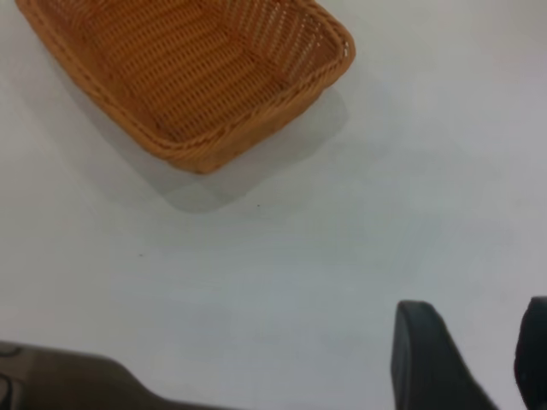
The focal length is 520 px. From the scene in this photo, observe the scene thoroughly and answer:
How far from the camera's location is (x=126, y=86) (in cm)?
51.1

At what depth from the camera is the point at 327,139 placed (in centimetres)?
50.2

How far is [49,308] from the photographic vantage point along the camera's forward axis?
42.5cm

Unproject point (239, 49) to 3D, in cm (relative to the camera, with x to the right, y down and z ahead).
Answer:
(-3.0, -16.5, 53.7)

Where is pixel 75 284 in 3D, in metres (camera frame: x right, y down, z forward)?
(-0.160, 0.063, 0.434)

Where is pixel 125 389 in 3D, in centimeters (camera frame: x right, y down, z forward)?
(-10.9, 13.7, 39.9)

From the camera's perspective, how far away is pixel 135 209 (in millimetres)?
465

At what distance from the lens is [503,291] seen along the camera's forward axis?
43.8 centimetres

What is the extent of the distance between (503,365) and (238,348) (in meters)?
0.209

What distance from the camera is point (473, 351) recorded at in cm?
41.7

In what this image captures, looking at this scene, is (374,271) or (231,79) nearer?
(374,271)

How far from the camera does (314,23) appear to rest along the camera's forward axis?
1.490 feet

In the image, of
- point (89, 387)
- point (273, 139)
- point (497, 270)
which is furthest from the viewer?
point (273, 139)

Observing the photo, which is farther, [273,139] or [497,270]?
[273,139]

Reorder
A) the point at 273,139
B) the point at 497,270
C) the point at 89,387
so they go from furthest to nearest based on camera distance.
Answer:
1. the point at 273,139
2. the point at 497,270
3. the point at 89,387

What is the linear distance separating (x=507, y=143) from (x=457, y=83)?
0.081 m

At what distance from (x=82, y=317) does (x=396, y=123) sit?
0.336 m

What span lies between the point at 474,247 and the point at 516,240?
0.038 meters

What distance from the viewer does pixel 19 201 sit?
0.467 m

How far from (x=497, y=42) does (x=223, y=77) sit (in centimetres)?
29.5

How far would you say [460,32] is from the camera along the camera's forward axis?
564 mm

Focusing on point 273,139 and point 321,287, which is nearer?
point 321,287

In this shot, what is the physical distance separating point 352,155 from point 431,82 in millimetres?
122
